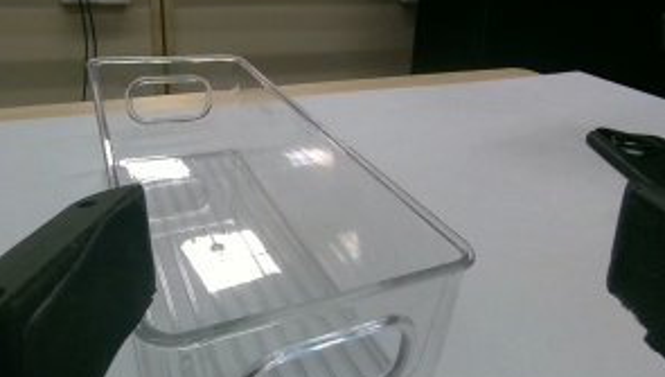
<question>Estimate the distance from the camera to the spot at pixel (663, 269). Answer in cm. No need to be exact. Say it as you would aloud.</question>
<answer>eight centimetres</answer>
<question>How far is the spot at pixel (208, 290) away from the spot at pixel (170, 355), in cm? No need to be exact. Say it as you would aloud.</question>
<answer>thirteen centimetres</answer>
<question>Between the spot at pixel (86, 342) and the spot at pixel (199, 163), how much farther out is the latter, in cm? No need to be exact. Say it as you would aloud.</question>
<answer>twenty-eight centimetres</answer>
<question>whats closer to the camera the spot at pixel (208, 290) or the spot at pixel (542, 220)</question>
<answer>the spot at pixel (208, 290)</answer>
<question>Please tell me the depth of the spot at pixel (233, 337) as seen from the camera. Answer in cm. No need to be exact. Say it as you would aloud.</question>
<answer>twelve centimetres</answer>
